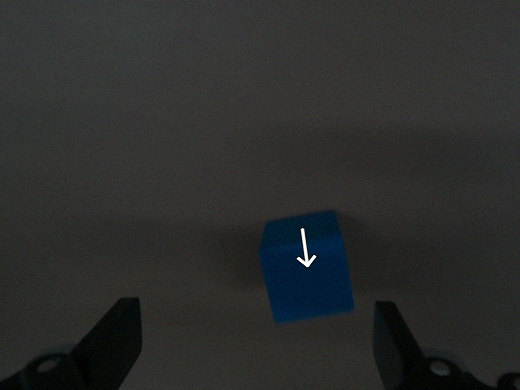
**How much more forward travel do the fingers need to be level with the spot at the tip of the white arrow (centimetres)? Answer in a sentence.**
The spot at the tip of the white arrow lies ahead of the gripper tips, along the gripper axis, by 6.6 cm.

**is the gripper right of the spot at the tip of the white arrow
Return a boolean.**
False

